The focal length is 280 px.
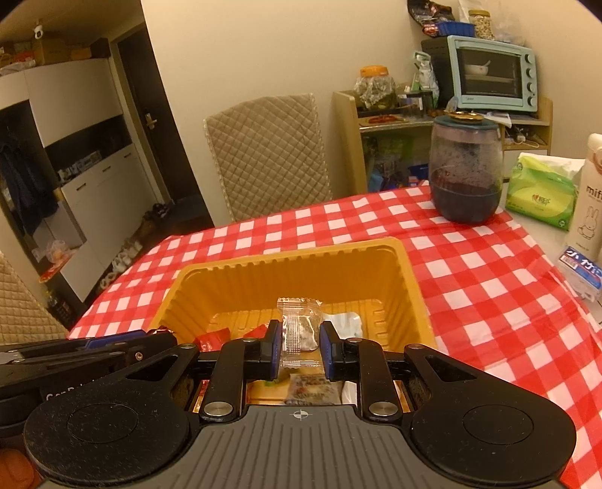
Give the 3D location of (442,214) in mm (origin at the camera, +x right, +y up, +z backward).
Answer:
(233, 74, -417)

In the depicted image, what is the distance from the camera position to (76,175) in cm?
180.9

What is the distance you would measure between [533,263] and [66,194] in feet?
8.295

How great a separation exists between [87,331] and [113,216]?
7.433ft

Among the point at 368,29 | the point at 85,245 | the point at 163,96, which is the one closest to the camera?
the point at 368,29

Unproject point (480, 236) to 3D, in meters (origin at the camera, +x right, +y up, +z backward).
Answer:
(0.271, 0.035, -0.360)

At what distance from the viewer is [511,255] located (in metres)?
0.313

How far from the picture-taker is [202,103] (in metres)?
1.087

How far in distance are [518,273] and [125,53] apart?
355.4 centimetres

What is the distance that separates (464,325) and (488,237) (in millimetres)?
179

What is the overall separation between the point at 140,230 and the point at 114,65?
186.3 cm

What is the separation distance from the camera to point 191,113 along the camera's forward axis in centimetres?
111.1

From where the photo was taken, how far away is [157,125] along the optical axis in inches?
99.60

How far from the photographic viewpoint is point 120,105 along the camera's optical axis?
2.196m

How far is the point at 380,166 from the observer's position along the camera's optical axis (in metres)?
1.182

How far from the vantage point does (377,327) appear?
0.288 m

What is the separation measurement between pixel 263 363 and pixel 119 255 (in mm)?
2545

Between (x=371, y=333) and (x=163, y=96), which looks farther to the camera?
(x=163, y=96)

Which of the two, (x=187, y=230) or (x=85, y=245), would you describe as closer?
(x=85, y=245)

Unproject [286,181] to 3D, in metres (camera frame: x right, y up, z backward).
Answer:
(-0.056, 0.309, -1.077)

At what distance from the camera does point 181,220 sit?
8.647 feet

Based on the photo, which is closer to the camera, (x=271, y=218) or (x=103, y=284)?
(x=271, y=218)

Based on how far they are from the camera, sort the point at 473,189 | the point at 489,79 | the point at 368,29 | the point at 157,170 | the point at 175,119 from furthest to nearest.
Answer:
the point at 157,170 > the point at 175,119 > the point at 368,29 > the point at 489,79 > the point at 473,189
